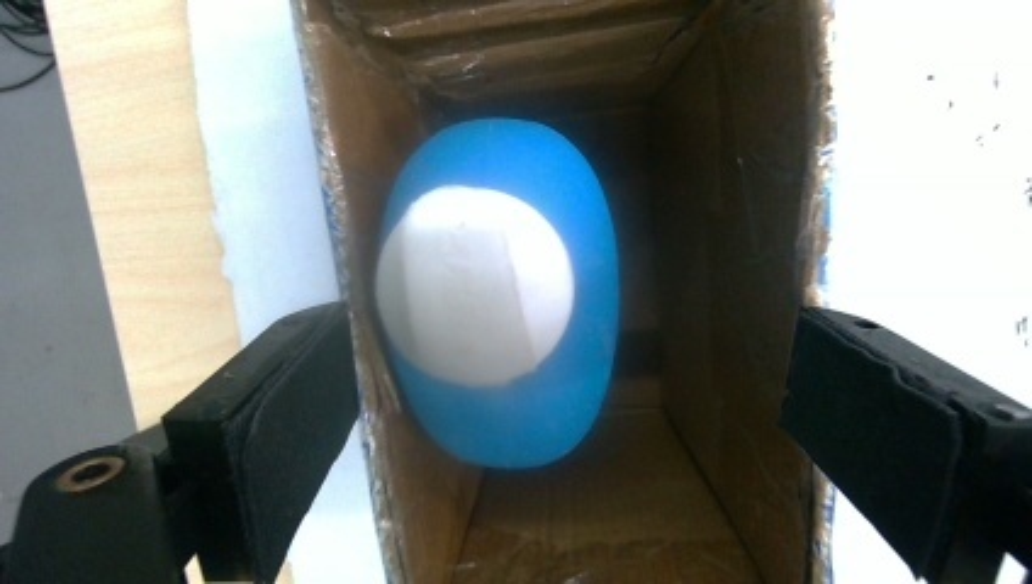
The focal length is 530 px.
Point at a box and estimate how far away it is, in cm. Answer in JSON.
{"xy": [677, 83], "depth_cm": 19.9}
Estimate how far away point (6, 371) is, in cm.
101.9
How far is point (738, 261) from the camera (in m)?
0.149
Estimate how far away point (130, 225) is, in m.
0.303
